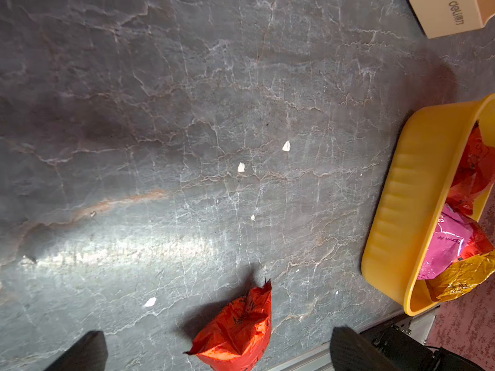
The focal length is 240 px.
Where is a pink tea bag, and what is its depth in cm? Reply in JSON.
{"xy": [452, 233], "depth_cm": 25.2}
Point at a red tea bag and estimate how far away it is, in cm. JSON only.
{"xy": [232, 341], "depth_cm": 18.5}
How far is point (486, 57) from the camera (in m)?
0.360
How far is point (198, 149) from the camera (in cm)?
16.1
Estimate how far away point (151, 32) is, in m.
0.129
